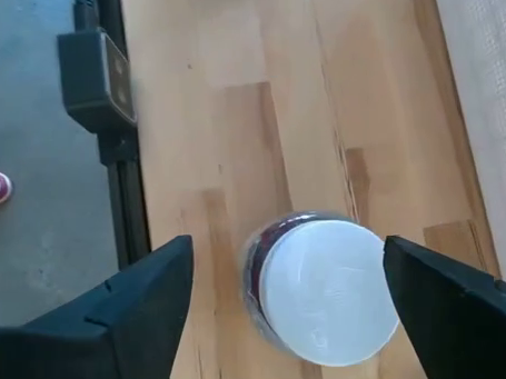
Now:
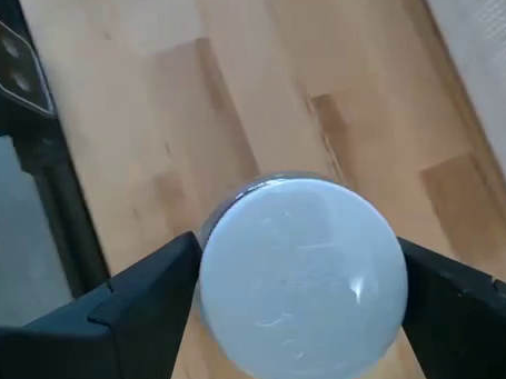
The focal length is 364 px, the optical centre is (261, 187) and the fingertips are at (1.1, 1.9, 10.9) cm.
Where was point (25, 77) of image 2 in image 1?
[124, 91]
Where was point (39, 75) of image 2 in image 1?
[131, 89]
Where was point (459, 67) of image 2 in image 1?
[472, 145]
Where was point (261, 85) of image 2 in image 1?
[306, 130]
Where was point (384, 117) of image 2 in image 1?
[402, 177]
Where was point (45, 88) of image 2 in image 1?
[133, 100]
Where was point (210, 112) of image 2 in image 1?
[260, 145]
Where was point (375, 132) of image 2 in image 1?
[392, 187]
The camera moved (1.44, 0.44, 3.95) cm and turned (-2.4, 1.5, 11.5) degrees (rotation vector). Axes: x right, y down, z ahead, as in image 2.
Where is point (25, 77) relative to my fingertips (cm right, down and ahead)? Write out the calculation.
Match in image 1: (124, 91)
Lens distortion: small
Without the rotation = (124, 91) rotated by (2.4, -1.5, -11.5) degrees = (93, 104)
Shift in x = 93 - 25 = 68 px
Pixels from centre = 93 - 261 = -168 px
Depth = (focal length * move right - pixels from centre * move ahead) / shift = (364 * 1.44 - (-168) * 3.95) / 68 = (524.16 - (-663.6)) / 68 = 1187.76 / 68 = 17.5 cm
Right of the camera: about -11.6 cm
Down from the camera: about -5.4 cm
Offset = (right, down, depth) - fingertips = (-11.6, -5.4, 17.5) - (1.1, 1.9, 10.9) = (-12.7, -7.3, 6.6) cm
Is that point where the fingertips would close? no
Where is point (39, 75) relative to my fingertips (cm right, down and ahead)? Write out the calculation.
Match in image 1: (131, 89)
Lens distortion: small
Without the rotation = (131, 89) rotated by (2.4, -1.5, -11.5) degrees = (100, 101)
Shift in x = 100 - 39 = 61 px
Pixels from centre = 100 - 261 = -161 px
Depth = (focal length * move right - pixels from centre * move ahead) / shift = (364 * 1.44 - (-161) * 3.95) / 61 = (524.16 - (-635.95)) / 61 = 1160.11 / 61 = 19.0 cm
Right of the camera: about -11.8 cm
Down from the camera: about -6.0 cm
Offset = (right, down, depth) - fingertips = (-11.8, -6.0, 19.0) - (1.1, 1.9, 10.9) = (-12.9, -7.9, 8.1) cm
Is that point where the fingertips would close? no
